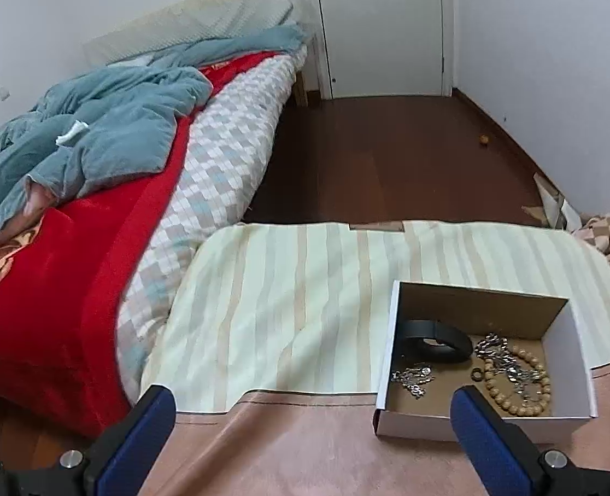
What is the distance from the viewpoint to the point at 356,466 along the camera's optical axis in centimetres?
23.0

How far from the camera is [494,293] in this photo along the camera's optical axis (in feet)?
0.853

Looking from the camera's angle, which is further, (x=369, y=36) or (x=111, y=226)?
(x=369, y=36)

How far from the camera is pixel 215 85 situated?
101.0 cm

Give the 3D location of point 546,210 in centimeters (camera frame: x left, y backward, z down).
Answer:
(-67.7, -76.5, -12.8)

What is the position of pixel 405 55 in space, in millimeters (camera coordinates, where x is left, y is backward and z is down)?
(-655, -1912, -1310)

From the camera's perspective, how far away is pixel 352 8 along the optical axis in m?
1.711

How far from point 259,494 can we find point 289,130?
6.009ft

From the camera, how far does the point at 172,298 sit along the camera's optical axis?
39.6 centimetres

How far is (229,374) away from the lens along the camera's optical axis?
0.308 m

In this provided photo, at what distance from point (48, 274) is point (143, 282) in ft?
0.567

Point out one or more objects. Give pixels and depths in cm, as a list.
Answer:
- pink cloth [309,491]: 21.8 cm

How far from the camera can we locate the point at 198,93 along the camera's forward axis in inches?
31.29

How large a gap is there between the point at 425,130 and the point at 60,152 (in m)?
1.651

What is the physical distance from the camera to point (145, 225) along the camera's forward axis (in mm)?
447

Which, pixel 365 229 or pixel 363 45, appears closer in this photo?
pixel 365 229

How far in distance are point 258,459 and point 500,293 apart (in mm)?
256

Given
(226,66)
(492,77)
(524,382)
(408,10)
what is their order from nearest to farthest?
(524,382) < (226,66) < (492,77) < (408,10)
